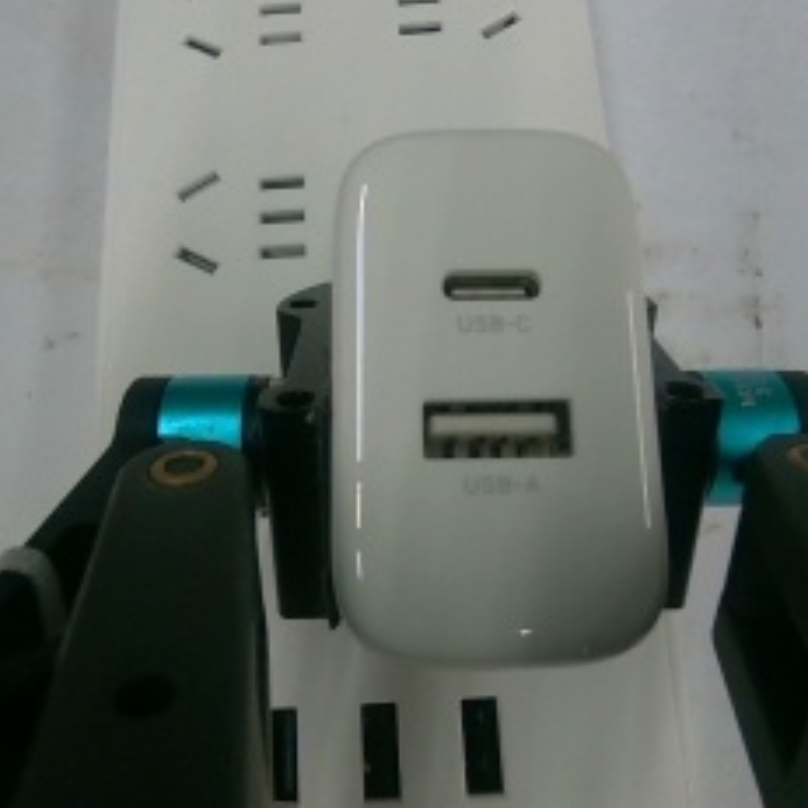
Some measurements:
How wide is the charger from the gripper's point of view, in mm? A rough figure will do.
Around 32 mm
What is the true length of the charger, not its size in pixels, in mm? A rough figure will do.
Around 56 mm
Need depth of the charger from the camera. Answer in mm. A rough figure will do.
Around 77 mm
